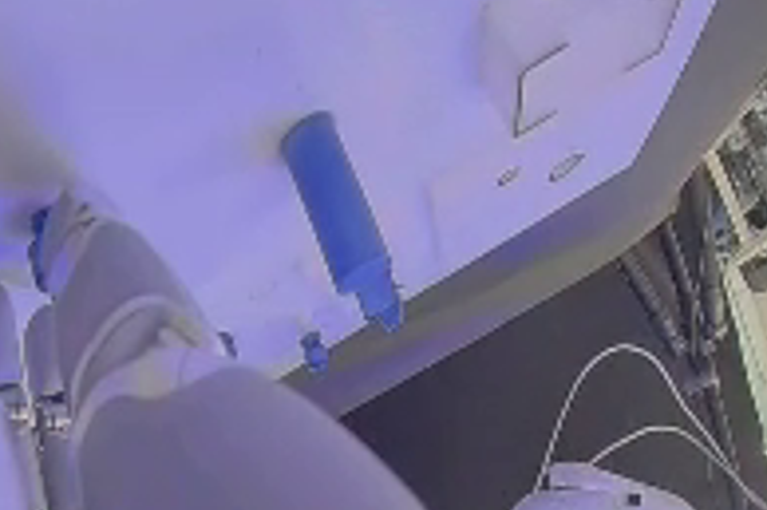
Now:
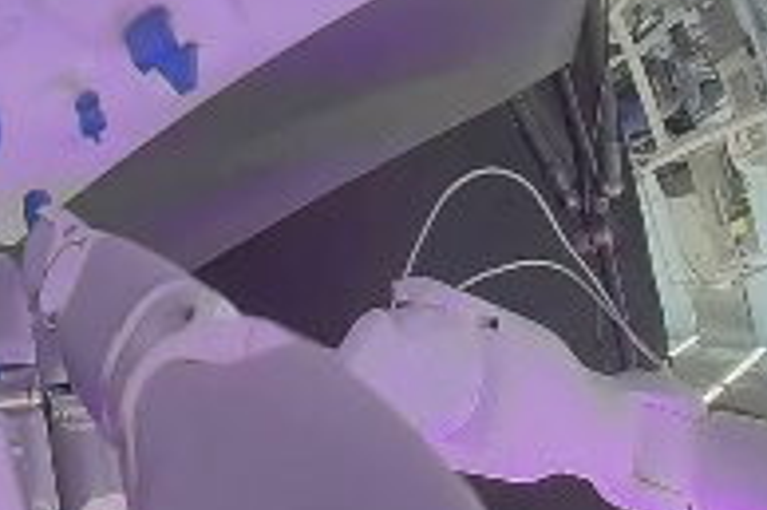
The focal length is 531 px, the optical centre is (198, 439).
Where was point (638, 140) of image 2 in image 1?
[722, 238]
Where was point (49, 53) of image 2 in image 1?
[288, 301]
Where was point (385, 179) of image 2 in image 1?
[506, 337]
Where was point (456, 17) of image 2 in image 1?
[592, 216]
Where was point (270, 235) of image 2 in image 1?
[399, 392]
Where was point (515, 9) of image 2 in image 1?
[639, 197]
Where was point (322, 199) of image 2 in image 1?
[448, 357]
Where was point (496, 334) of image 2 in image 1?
out of view
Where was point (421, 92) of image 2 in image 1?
[549, 269]
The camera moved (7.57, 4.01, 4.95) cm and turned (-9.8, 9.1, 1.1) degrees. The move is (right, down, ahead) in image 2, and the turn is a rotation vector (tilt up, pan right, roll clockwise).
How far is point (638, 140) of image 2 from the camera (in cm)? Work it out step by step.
Same point in image 1: (722, 238)
Lens distortion: too large to triangulate
Depth by eye ≈ 217.9 cm
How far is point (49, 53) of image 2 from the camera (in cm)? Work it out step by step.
Same point in image 1: (288, 301)
Lens distortion: too large to triangulate
Depth by eye ≈ 22.9 cm
